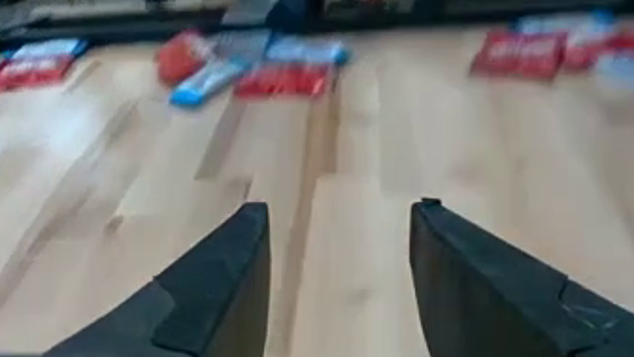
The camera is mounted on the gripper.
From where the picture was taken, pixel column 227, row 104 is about 0.522 m away.
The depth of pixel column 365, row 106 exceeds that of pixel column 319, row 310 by 0.185 m.
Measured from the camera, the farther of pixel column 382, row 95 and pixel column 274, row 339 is pixel column 382, row 95.
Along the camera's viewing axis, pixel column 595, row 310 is 0.070 m out.
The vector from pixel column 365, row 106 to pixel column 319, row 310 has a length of 0.226 m.
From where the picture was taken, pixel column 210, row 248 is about 0.086 m away.
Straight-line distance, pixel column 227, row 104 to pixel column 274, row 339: 0.269 m.
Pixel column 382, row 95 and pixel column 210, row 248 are 0.442 m apart.
